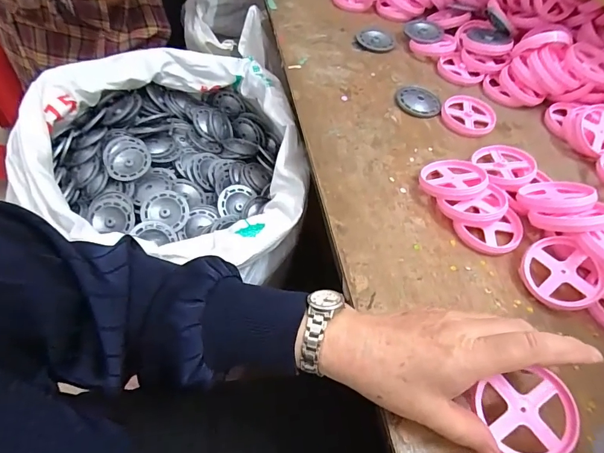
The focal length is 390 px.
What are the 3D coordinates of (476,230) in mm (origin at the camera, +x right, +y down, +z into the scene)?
(171, 4, 384)

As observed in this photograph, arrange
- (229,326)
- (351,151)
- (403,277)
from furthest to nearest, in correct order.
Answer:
(351,151)
(403,277)
(229,326)

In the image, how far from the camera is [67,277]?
0.276m

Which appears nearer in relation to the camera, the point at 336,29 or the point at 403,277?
the point at 403,277

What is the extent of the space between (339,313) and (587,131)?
400 millimetres

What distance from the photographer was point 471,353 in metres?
0.235

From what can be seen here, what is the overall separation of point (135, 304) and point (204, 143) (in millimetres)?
367

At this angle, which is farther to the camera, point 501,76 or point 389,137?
point 501,76

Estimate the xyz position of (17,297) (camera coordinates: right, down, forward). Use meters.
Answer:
(-0.172, 0.043, 0.237)

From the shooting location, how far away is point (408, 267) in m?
0.354

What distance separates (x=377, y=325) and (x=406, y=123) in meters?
0.291

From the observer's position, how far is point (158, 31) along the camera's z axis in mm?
710

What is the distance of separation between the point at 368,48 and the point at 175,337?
47.8cm

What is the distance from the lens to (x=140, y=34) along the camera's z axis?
69.5cm

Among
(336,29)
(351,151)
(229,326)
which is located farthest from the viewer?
(336,29)

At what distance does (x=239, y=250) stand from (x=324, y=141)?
0.504 ft

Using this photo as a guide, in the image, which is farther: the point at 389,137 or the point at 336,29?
the point at 336,29

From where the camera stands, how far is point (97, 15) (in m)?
0.593

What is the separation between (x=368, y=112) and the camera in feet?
1.580

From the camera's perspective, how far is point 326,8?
0.622 metres

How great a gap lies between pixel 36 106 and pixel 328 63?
38.2 centimetres

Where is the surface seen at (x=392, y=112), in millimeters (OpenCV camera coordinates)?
(112, -141, 483)

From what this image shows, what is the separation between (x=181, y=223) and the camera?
0.493 m
